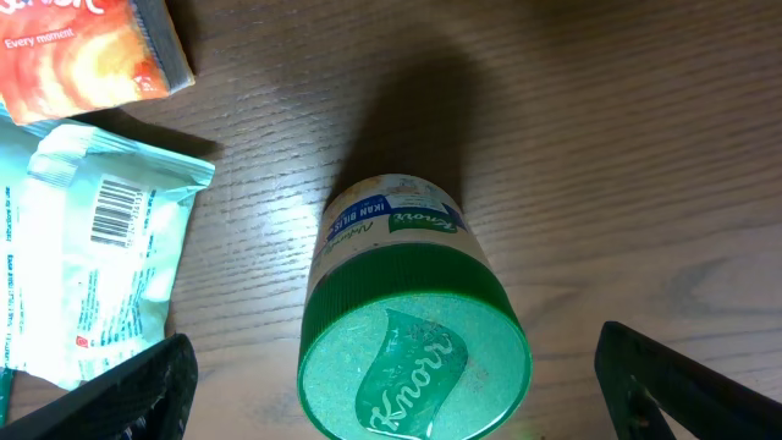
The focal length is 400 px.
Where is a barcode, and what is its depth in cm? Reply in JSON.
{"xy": [120, 197], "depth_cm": 14.2}
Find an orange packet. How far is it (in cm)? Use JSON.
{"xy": [91, 50], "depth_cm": 11.4}
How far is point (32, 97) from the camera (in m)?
0.12
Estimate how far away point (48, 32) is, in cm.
11.1
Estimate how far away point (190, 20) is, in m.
0.14
